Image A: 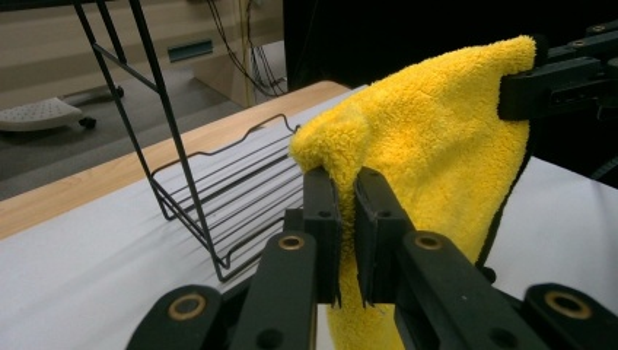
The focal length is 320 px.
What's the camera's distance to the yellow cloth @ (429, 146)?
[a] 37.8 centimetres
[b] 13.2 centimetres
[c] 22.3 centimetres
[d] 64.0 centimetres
[b] 13.2 centimetres
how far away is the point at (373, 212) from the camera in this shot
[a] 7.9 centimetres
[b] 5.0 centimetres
[a] 7.9 centimetres
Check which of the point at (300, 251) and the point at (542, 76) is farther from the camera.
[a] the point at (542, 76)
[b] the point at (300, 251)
[a] the point at (542, 76)
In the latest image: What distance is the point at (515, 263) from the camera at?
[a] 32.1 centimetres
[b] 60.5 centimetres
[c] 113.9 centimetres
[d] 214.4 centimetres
[a] 32.1 centimetres
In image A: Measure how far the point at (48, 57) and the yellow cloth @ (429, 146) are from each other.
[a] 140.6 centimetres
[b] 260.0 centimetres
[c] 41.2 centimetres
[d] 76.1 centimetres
[a] 140.6 centimetres
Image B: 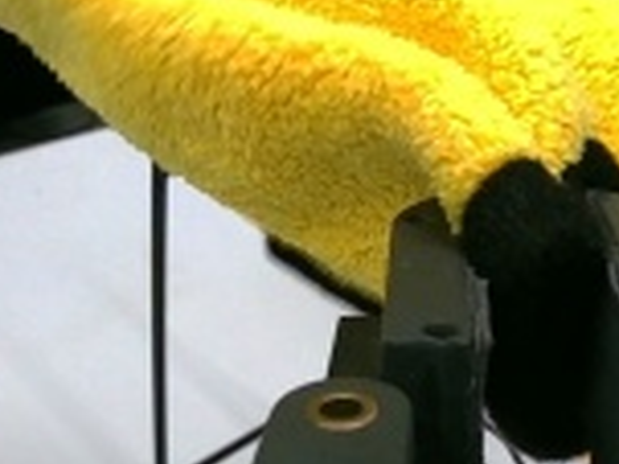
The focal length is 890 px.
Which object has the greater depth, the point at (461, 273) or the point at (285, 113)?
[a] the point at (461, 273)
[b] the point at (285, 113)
[b] the point at (285, 113)
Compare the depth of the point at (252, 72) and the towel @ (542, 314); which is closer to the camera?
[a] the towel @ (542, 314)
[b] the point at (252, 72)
[a] the towel @ (542, 314)
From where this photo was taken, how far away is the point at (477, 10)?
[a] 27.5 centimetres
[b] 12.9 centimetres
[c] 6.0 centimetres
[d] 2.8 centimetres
[b] 12.9 centimetres
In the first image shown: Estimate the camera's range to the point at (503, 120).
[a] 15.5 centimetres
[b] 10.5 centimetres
[a] 15.5 centimetres
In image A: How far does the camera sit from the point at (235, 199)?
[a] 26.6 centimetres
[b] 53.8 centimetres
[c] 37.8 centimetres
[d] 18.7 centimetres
[c] 37.8 centimetres
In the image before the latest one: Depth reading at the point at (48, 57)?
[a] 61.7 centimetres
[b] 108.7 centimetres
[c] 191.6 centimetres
[b] 108.7 centimetres
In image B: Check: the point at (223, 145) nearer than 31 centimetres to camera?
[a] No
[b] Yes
[b] Yes
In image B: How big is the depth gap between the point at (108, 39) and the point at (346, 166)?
2.9 centimetres
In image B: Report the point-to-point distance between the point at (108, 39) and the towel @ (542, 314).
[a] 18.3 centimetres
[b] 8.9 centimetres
[b] 8.9 centimetres
